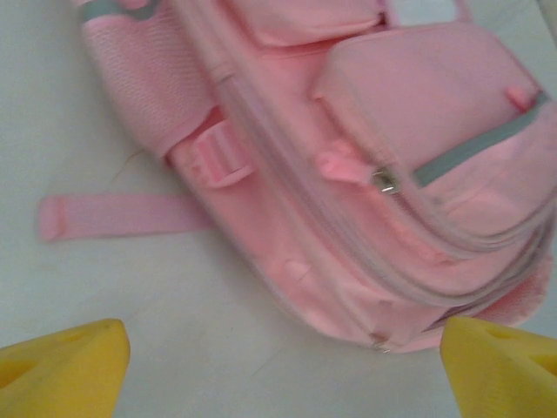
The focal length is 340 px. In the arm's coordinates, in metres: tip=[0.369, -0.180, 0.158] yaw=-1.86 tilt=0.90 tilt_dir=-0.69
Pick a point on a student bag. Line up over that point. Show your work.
Student bag: at (365, 131)
Going straight down, the gripper lands at: (186, 335)
Gap right in the image: about 0.065 m
Gap up in the image: about 0.102 m
Image right, in the arm's axes = (cos(yaw), sin(yaw)) = (cos(-1.86), sin(-1.86)) = (-0.285, -0.958)
Image up, in the arm's axes = (-sin(yaw), cos(yaw)) = (0.958, -0.285)
Move = gap right * image right + gap up * image up = 0.065 * (-0.285, -0.958) + 0.102 * (0.958, -0.285) = (0.079, -0.091) m
Goal = tip + move = (0.369, -0.180) + (0.079, -0.091) = (0.448, -0.271) m
Distance to move = sqrt(0.079^2 + (-0.091)^2) = 0.121 m
Lined up already (within 0.02 m)? 0.121 >= 0.02, so no
